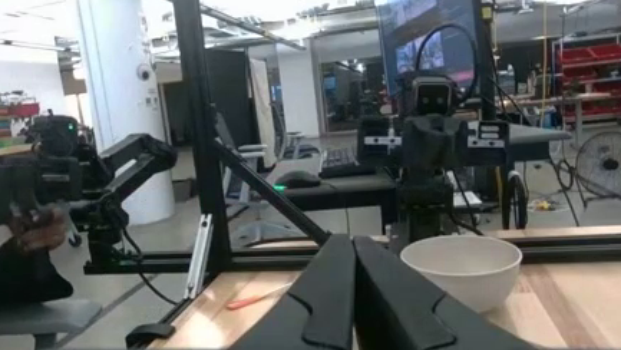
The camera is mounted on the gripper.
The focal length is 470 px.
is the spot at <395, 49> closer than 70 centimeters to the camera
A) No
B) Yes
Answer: A
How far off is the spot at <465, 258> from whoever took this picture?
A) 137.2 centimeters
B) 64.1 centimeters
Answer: B
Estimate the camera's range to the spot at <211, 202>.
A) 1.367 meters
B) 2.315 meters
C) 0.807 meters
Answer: C
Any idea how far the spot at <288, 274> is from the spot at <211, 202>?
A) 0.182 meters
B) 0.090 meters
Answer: A
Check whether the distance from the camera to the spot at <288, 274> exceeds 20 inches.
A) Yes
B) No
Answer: A
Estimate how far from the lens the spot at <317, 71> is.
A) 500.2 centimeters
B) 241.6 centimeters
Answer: A
